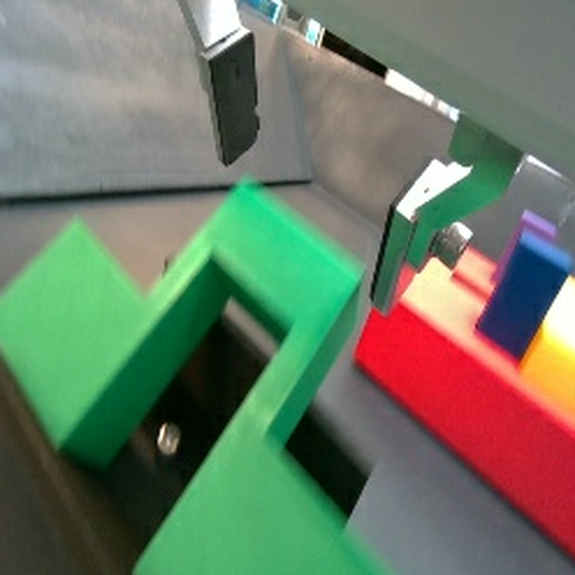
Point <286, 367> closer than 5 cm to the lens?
no

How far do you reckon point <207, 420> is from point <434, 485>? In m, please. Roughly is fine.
about 0.14 m

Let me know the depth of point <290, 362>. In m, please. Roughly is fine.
about 0.12 m

